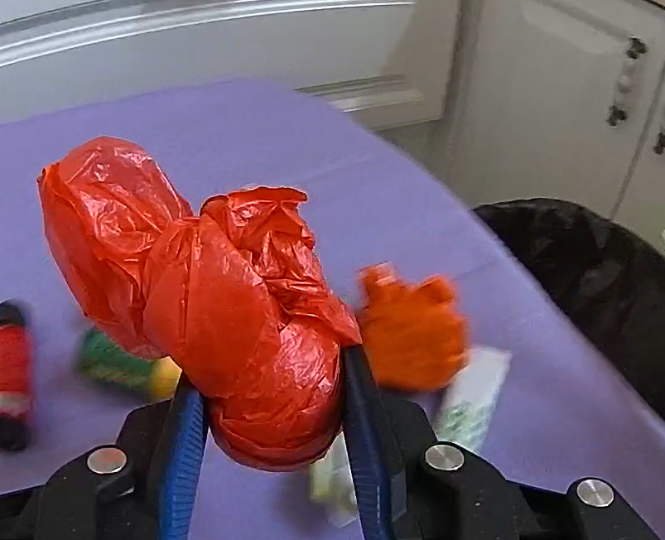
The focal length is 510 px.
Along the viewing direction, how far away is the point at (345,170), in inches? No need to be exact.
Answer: Looks like 12 in.
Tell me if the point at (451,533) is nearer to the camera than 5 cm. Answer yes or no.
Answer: No
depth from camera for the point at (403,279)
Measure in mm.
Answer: Roughly 246 mm from the viewpoint.
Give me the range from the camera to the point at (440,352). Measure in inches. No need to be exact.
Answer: The point at (440,352) sits about 7 in away.
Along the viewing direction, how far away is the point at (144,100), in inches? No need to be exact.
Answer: Roughly 15 in.
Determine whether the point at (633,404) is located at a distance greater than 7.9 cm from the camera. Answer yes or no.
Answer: Yes
